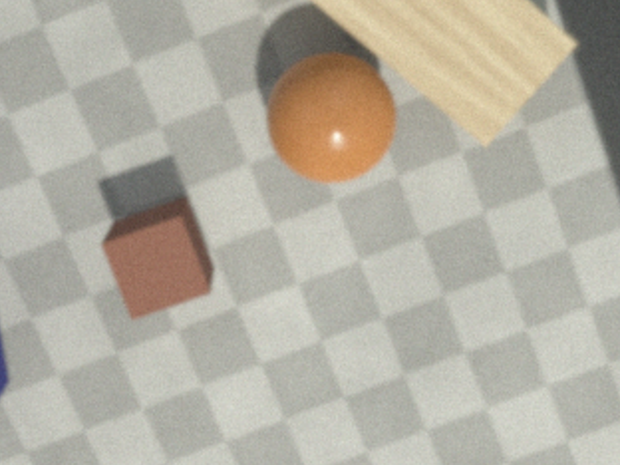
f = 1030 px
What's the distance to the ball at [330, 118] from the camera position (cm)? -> around 31.7 cm
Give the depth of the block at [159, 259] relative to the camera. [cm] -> around 34.1 cm
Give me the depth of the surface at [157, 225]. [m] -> around 0.338 m
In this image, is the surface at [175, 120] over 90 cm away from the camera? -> no
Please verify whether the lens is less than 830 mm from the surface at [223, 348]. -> yes
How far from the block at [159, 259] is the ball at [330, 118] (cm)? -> around 7.5 cm
